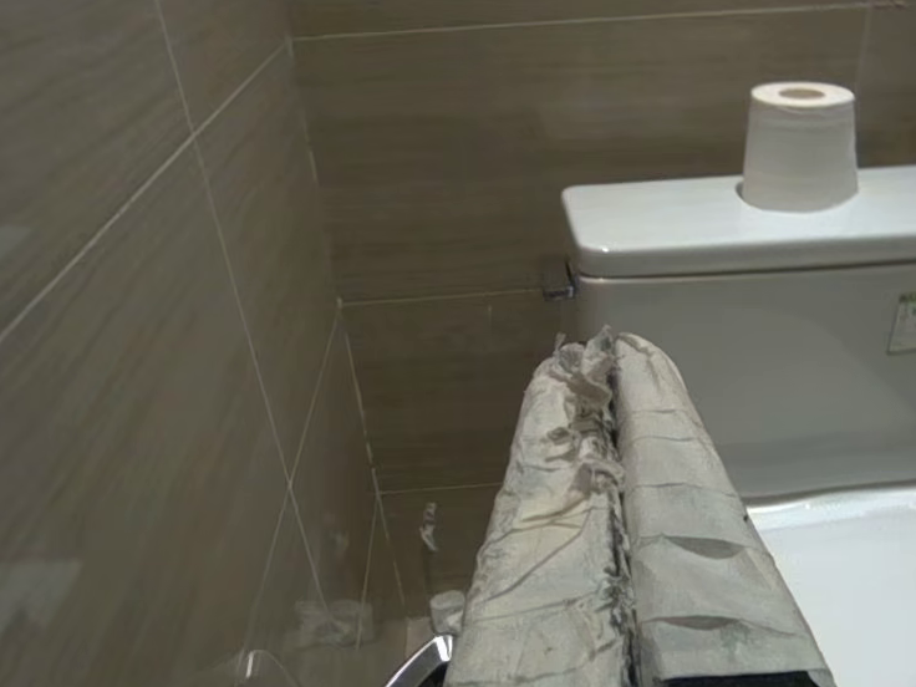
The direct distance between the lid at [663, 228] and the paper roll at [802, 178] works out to 0.155 meters.
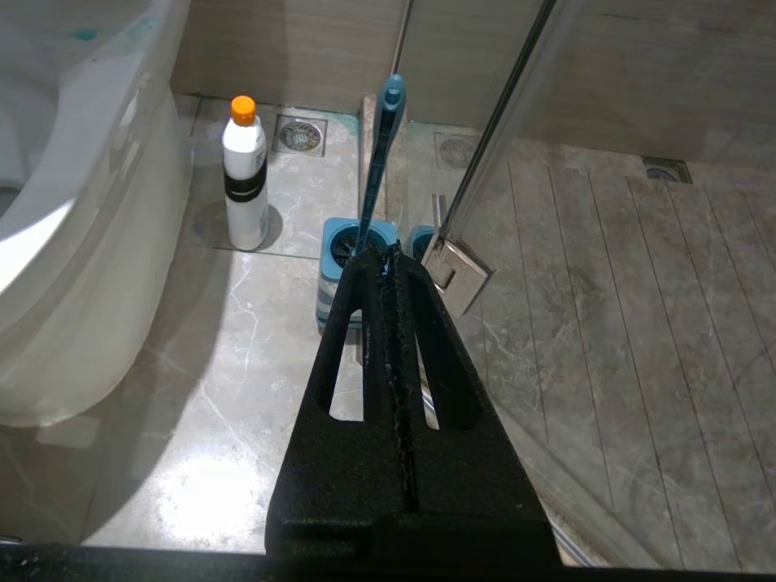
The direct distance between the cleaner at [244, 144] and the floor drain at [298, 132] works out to 0.336 meters.
